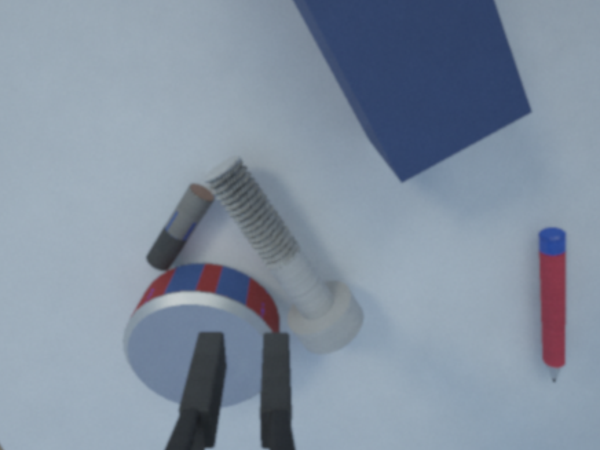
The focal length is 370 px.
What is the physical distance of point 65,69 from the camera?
158 mm

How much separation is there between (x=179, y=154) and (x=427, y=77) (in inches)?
4.59

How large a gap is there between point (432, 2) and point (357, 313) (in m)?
0.14

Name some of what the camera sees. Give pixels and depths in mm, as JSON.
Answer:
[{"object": "block", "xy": [416, 63], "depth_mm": 111}, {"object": "can", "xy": [193, 311], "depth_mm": 177}, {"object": "bolt", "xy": [288, 263], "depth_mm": 175}, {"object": "battery", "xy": [179, 226], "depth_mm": 179}, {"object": "marker", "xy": [553, 297], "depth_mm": 209}]

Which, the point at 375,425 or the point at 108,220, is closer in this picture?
the point at 108,220

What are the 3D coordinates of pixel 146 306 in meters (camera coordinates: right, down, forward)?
(-0.077, 0.041, 0.179)

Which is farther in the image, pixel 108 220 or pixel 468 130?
pixel 108 220

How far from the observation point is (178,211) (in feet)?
0.58

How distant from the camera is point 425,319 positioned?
228 mm

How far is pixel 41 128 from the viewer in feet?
0.55

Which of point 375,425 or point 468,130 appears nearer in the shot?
point 468,130

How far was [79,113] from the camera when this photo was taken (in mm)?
167

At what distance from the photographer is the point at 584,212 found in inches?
7.82

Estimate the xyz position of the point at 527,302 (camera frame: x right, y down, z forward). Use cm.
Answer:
(13.0, 4.5, 22.4)

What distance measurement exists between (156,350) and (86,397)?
0.12 metres

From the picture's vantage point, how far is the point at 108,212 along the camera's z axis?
7.48 inches

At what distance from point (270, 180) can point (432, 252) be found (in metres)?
0.10

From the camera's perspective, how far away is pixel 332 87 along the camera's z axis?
166 millimetres
